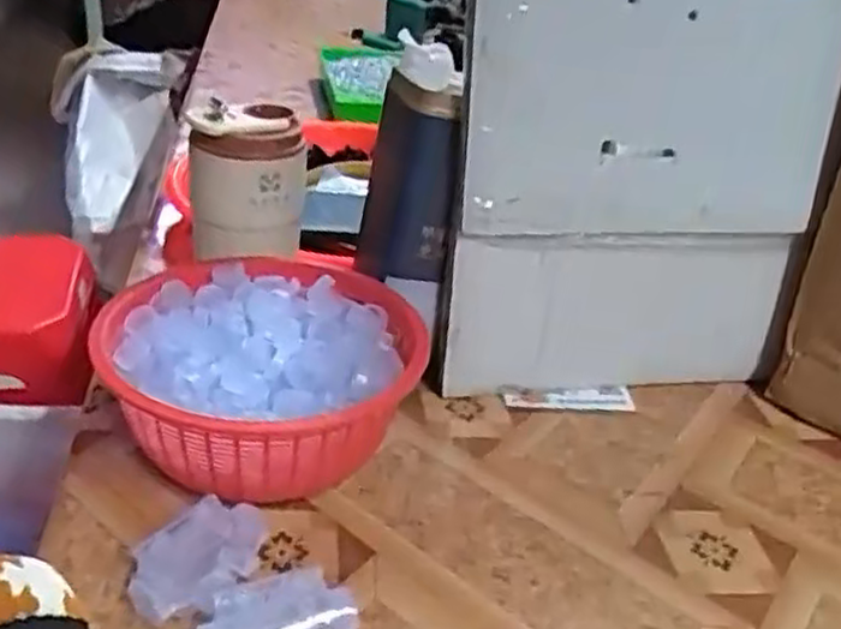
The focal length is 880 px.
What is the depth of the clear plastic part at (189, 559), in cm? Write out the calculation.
Edges: (134, 607), (262, 514)
Physical size ≈ 7.8 cm
Apparent size = √((262 - 134)² + (607 - 514)²) = 158 px
Distance = focal length · physical size / apparent size = 880 · 7.8 / 158 = 43.4 cm
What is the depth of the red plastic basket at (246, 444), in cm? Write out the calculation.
Edges: (90, 361), (429, 361)
Physical size ≈ 20.2 cm
Apparent size = 429 - 90 = 339 px
Distance = focal length · physical size / apparent size = 880 · 20.2 / 339 = 52.4 cm
